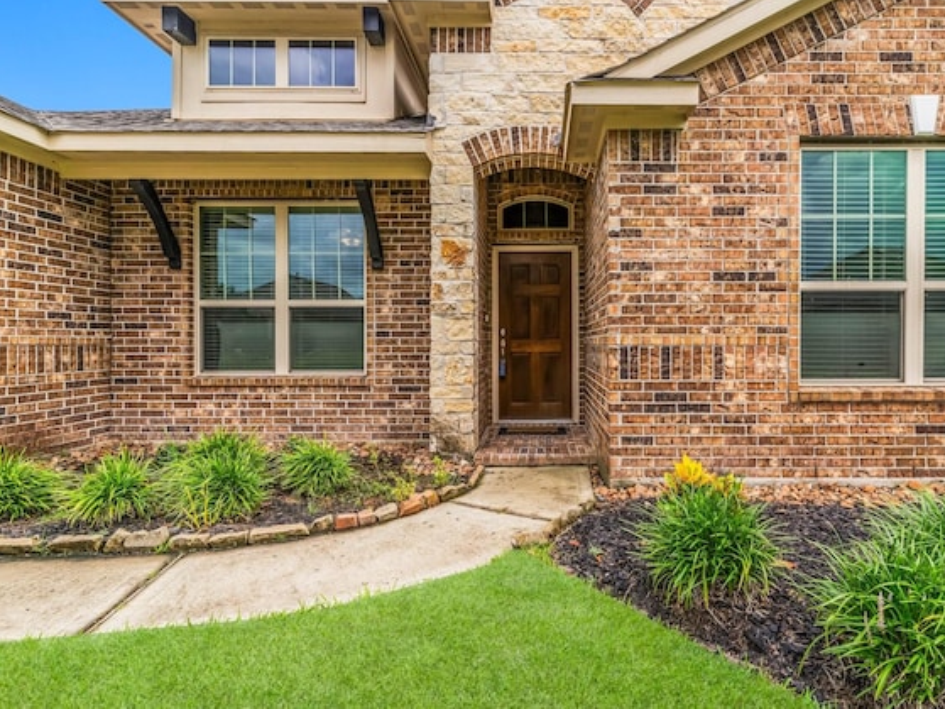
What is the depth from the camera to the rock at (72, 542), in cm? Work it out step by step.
Edges: (47, 543), (103, 542)
Physical size across the line of sight ~ 35.6 cm
Apparent size = sqrt((103 - 47)**2 + (543 - 542)**2) = 56 px
Focal length ~ 580 px
Depth = focal length * physical size / apparent size = 580 * 35.6 / 56 = 368.7 cm
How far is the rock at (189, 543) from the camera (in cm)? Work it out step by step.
Edges: (168, 542), (207, 541)
Physical size across the line of sight ~ 25.0 cm
Apparent size = sqrt((207 - 168)**2 + (542 - 541)**2) = 39 px
Depth = focal length * physical size / apparent size = 580 * 25.0 / 39 = 371.8 cm
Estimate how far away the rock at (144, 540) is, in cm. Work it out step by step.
Edges: (122, 544), (169, 537)
Physical size across the line of sight ~ 30.3 cm
Apparent size = sqrt((169 - 122)**2 + (544 - 537)**2) = 48 px
Depth = focal length * physical size / apparent size = 580 * 30.3 / 48 = 366.1 cm
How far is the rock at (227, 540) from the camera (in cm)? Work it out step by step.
Edges: (207, 542), (247, 537)
Physical size across the line of sight ~ 26.7 cm
Apparent size = sqrt((247 - 207)**2 + (542 - 537)**2) = 40 px
Depth = focal length * physical size / apparent size = 580 * 26.7 / 40 = 387.1 cm
